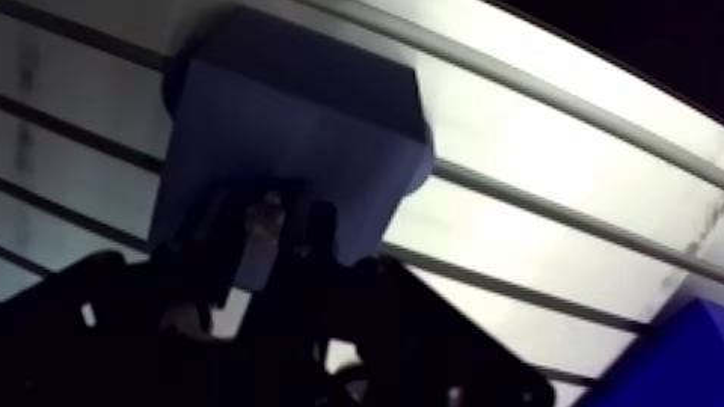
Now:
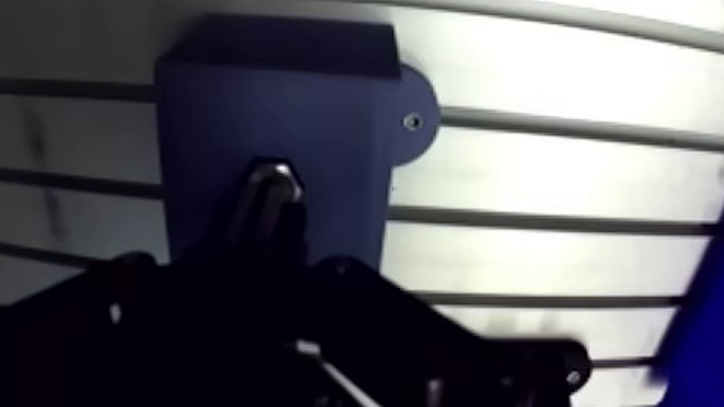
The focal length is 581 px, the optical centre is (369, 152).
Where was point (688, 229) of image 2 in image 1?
[620, 323]
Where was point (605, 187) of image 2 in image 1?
[558, 268]
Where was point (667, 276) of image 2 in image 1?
[587, 359]
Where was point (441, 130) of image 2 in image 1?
[429, 179]
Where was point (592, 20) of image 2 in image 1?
[596, 117]
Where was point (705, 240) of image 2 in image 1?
[631, 336]
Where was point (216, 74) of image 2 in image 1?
[251, 86]
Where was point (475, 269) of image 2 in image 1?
hidden
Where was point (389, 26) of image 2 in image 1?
[412, 71]
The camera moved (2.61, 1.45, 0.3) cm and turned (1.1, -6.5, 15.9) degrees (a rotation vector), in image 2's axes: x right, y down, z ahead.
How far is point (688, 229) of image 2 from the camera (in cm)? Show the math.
Same point in image 1: (620, 323)
Lens distortion: too large to triangulate
Depth by eye ≈ 27.8 cm
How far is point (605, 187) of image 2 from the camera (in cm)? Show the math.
Same point in image 1: (558, 268)
Lens distortion: too large to triangulate
Depth by eye ≈ 26.1 cm
